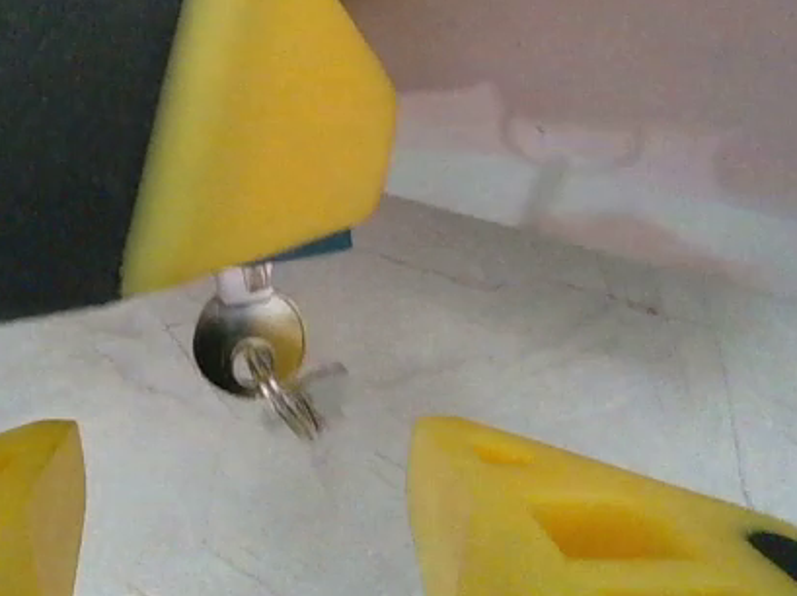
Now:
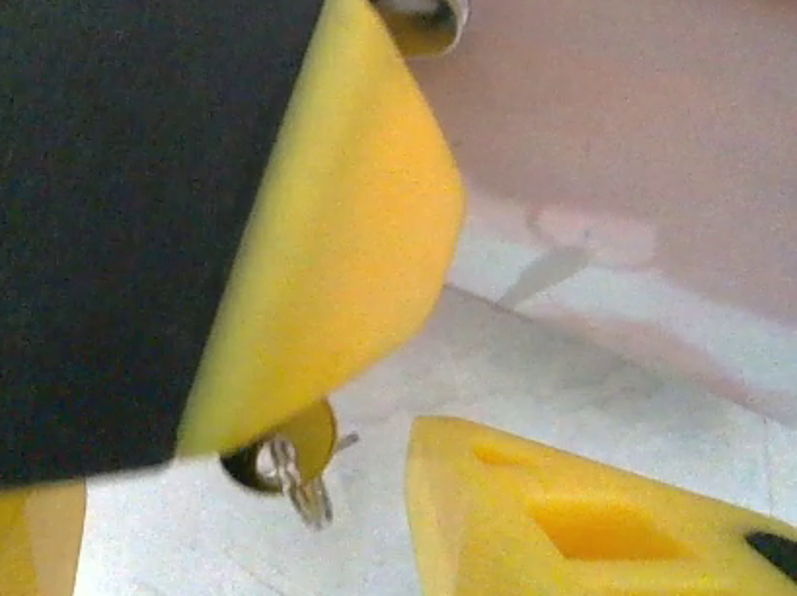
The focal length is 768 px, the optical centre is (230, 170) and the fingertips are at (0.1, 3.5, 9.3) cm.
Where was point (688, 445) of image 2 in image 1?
[665, 390]
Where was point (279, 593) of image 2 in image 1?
[260, 580]
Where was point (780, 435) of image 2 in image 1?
[740, 371]
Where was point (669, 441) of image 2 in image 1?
[648, 387]
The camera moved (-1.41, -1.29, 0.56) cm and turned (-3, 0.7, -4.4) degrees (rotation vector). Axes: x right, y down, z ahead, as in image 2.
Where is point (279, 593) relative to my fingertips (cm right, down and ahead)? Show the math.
In image 1: (260, 580)
Lens distortion: small
Corrected for the turn = (260, 580) rotated by (3, -0.7, 4.4) degrees = (221, 530)
Disparity in y = 530 - 593 = -63 px
Pixels from centre = 530 - 170 = 360 px
Depth = (focal length * move down - pixels from centre * move ahead) / disparity = (768 * (-1.29) - 360 * 0.56) / (-63) = (-990.72 - 201.6) / (-63) = -1192.32 / (-63) = 18.9 cm
Right of the camera = (x - centre x) * depth / focal length = (279 - 230) * 18.9 / 768 = 1.2 cm
Down from the camera = (y - centre y) * depth / focal length = (593 - 170) * 18.9 / 768 = 10.4 cm
Offset = (right, down, depth) - fingertips = (1.2, 10.4, 18.9) - (0.1, 3.5, 9.3) = (1.1, 6.9, 9.6) cm
Would the fingertips close on that exact spot? no
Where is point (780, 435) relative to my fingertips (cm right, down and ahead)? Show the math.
In image 1: (740, 371)
Lens distortion: small
Corrected for the turn = (740, 371) rotated by (3, -0.7, 4.4) degrees = (705, 364)
Disparity in x = 705 - 780 = -75 px
Pixels from centre = 705 - 230 = 475 px
Depth = (focal length * move right - pixels from centre * move ahead) / disparity = (768 * (-1.41) - 475 * 0.56) / (-75) = (-1082.88 - 266) / (-75) = -1348.88 / (-75) = 18.0 cm
Right of the camera ≈ 13.1 cm
Down from the camera ≈ 6.3 cm
Offset = (right, down, depth) - fingertips = (13.1, 6.3, 18.0) - (0.1, 3.5, 9.3) = (13.0, 2.8, 8.7) cm
Would the fingertips close on that exact spot? no
